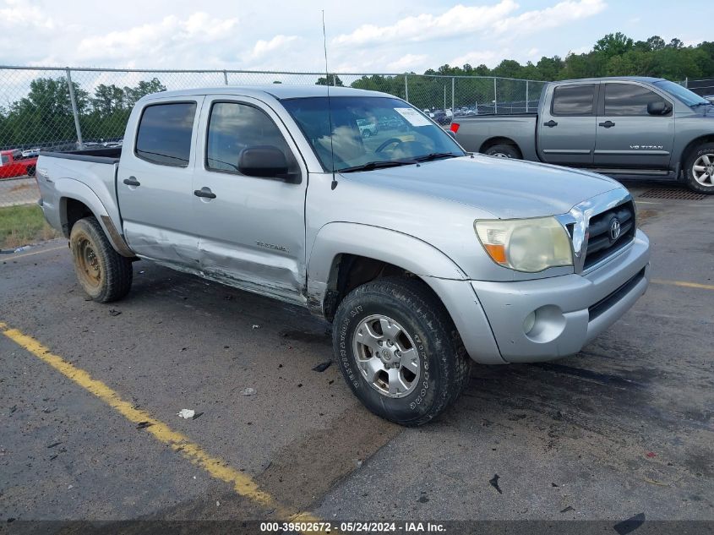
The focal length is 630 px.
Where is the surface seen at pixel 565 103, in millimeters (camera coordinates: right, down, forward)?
(3581, -2813, 10805)

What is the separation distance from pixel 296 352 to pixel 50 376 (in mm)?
1734

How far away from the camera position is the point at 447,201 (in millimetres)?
3252

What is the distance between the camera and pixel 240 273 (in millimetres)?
4348

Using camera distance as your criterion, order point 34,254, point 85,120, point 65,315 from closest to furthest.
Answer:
1. point 65,315
2. point 34,254
3. point 85,120

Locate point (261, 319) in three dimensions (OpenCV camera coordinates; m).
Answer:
(-0.82, 0.44, 5.39)

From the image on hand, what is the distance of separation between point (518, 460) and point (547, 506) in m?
0.39

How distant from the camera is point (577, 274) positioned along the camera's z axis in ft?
10.6

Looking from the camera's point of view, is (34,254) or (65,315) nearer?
(65,315)

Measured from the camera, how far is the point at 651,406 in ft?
11.8

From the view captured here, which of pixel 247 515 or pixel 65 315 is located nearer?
pixel 247 515

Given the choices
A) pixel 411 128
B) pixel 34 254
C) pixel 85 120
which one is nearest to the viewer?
pixel 411 128

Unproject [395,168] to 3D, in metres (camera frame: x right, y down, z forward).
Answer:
(0.24, -0.62, 3.92)

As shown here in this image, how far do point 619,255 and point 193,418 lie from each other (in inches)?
106

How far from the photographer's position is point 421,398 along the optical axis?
11.0 ft

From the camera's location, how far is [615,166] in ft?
34.1

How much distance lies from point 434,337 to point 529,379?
1.15 metres

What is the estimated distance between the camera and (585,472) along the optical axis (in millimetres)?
3016

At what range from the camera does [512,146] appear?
36.7 ft

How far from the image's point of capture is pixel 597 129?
10375 mm

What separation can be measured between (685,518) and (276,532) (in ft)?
5.72

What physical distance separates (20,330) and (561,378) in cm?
442

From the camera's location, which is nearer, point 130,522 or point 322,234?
point 130,522
